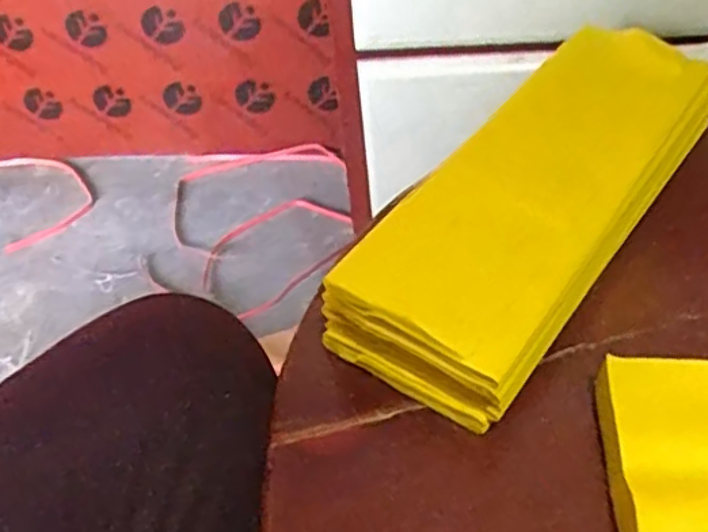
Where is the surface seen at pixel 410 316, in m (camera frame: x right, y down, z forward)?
(0.032, 0.029, 0.442)

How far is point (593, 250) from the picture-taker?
1.576 feet

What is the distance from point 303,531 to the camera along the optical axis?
0.408m

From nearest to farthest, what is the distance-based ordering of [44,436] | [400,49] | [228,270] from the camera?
[44,436] < [400,49] < [228,270]

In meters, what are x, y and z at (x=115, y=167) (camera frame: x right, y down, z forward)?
(-0.465, -0.192, 1.501)

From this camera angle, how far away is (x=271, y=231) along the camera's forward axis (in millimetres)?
1349

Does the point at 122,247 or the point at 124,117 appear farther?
the point at 124,117

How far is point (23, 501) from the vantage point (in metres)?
0.406

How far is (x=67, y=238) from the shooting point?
137.7 cm

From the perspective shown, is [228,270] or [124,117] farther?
[124,117]

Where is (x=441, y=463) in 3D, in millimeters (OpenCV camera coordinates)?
(49, 110, 433)

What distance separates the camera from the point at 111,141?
1.506 m

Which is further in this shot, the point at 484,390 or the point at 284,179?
the point at 284,179

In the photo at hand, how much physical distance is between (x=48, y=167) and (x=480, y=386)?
131.2cm

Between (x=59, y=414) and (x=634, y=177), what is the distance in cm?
39.1

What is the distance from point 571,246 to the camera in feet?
1.534

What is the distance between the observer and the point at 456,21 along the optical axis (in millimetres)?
731

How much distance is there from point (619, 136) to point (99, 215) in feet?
3.586

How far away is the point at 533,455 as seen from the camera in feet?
1.408

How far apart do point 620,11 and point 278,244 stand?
73.0 centimetres

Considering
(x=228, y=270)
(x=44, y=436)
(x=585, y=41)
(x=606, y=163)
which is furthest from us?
(x=228, y=270)

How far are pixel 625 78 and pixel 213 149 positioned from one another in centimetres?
105.6

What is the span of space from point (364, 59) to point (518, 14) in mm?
153
